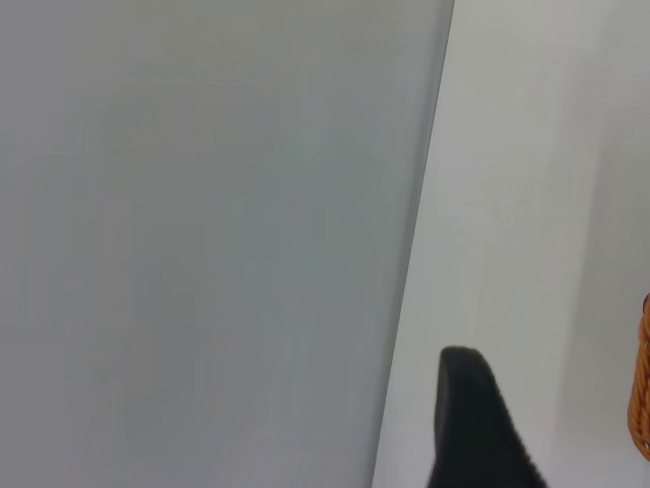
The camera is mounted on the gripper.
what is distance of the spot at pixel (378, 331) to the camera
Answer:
Somewhere near 56.4 cm.
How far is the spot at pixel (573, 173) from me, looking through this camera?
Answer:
The spot at pixel (573, 173) sits about 42.2 cm away.
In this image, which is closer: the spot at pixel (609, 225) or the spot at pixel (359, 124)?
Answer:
The spot at pixel (609, 225), it seems.
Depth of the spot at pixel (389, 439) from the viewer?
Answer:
Roughly 56.3 cm from the viewpoint.
